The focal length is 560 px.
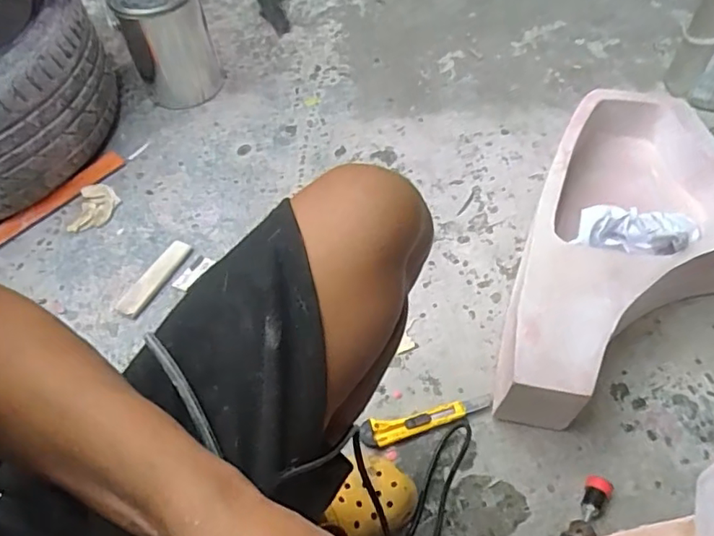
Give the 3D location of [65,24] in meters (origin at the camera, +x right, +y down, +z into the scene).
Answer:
(-0.505, -0.421, 0.972)

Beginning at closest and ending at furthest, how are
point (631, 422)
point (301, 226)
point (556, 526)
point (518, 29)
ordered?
point (301, 226) → point (556, 526) → point (631, 422) → point (518, 29)

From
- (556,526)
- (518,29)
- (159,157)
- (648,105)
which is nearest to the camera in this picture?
(556,526)

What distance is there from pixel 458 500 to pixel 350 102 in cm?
79.8

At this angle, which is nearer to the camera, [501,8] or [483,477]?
[483,477]

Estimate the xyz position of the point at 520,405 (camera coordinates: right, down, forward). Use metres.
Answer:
(0.206, 0.174, 0.709)

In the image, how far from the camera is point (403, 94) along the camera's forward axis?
45.92 inches

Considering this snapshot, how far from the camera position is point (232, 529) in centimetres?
21.4

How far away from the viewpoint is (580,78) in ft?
3.944

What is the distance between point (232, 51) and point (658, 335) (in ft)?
3.432

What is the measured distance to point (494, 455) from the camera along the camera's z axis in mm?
745

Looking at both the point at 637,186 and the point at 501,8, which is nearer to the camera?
the point at 637,186

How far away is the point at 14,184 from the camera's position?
0.954m

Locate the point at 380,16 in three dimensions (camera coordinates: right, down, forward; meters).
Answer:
(0.057, -0.598, 1.337)

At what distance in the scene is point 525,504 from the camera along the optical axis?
0.709 meters

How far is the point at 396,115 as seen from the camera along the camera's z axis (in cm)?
113.4

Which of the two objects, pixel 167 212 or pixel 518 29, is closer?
pixel 167 212

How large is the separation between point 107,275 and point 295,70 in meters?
0.615

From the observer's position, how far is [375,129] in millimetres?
1117

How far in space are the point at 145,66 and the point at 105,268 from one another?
1.616 ft

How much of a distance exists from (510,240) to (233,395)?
0.664 m

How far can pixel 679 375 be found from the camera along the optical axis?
789 millimetres

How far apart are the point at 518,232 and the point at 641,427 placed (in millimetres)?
354
